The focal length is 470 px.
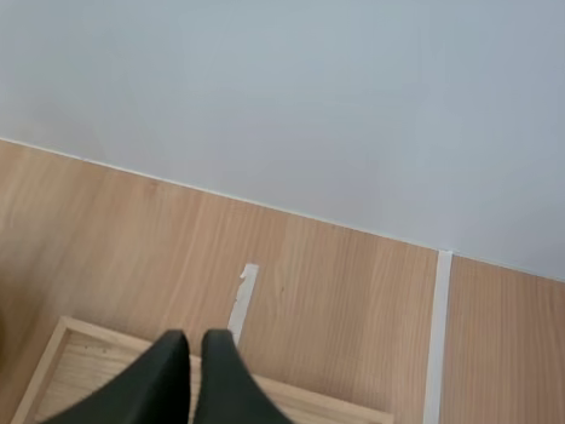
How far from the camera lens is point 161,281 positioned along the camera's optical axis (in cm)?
39.3

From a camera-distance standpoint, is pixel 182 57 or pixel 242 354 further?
pixel 242 354

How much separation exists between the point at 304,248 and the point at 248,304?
0.071 meters

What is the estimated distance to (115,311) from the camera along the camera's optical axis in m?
0.377

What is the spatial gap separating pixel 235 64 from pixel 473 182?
0.183m

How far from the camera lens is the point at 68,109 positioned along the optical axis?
374 millimetres

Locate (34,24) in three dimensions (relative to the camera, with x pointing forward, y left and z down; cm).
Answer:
(29.4, 16.1, -12.1)

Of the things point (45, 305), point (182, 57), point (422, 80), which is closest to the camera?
point (422, 80)

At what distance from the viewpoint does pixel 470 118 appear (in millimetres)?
285

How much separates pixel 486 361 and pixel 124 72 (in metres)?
0.357

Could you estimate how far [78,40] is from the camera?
29.9 cm

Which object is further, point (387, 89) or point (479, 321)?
point (479, 321)

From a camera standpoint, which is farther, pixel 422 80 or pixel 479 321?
pixel 479 321

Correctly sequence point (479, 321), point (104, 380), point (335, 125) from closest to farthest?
point (335, 125), point (104, 380), point (479, 321)

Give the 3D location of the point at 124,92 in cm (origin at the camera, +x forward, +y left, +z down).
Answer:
(33.8, 11.6, -8.7)

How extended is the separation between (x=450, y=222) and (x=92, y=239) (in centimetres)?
30.5

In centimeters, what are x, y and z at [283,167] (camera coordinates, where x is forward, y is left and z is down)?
(37.6, 0.0, -3.5)

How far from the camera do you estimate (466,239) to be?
1.329 ft

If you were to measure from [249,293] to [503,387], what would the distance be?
0.215m

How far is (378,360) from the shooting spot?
379mm

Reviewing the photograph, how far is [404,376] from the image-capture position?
0.376m

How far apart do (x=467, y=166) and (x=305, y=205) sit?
5.67 inches

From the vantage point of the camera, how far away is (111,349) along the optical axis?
13.93 inches
